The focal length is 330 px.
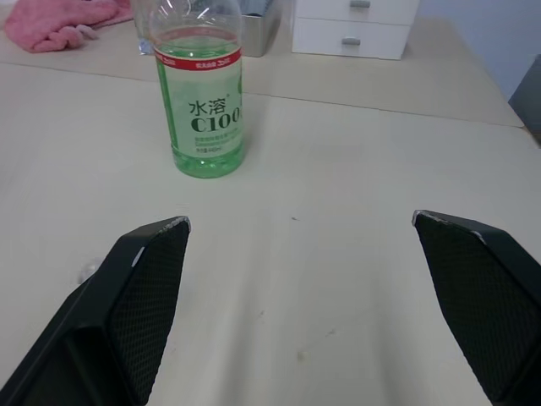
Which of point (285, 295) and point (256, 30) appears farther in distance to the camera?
point (256, 30)

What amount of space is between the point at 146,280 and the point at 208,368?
0.12 meters

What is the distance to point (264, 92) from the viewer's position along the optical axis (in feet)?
1.23

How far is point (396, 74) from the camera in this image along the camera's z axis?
0.43m

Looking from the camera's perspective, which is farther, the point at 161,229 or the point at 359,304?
the point at 359,304

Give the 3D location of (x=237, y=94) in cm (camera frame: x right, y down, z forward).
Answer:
(-2.5, -7.7, 24.8)

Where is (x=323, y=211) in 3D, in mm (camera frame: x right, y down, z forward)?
(40, 9, 255)

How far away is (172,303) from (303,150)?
0.24 meters

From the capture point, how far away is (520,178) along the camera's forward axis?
0.29 metres

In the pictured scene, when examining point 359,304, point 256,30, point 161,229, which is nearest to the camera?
point 161,229

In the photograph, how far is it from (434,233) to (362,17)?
17.21 inches

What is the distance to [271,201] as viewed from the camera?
26.0 centimetres

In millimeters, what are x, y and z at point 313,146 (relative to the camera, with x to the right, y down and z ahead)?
(39, -48, 312)

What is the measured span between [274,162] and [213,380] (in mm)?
179

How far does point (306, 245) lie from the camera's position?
231 mm

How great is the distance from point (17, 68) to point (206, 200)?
0.33 metres

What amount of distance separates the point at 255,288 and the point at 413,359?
97mm

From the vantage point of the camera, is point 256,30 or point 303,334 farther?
point 256,30

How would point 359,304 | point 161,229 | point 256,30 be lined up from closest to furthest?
1. point 161,229
2. point 359,304
3. point 256,30

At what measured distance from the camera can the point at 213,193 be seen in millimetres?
264

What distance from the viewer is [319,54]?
0.46 meters

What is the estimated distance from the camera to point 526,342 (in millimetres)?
60

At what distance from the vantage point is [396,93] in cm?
39.2
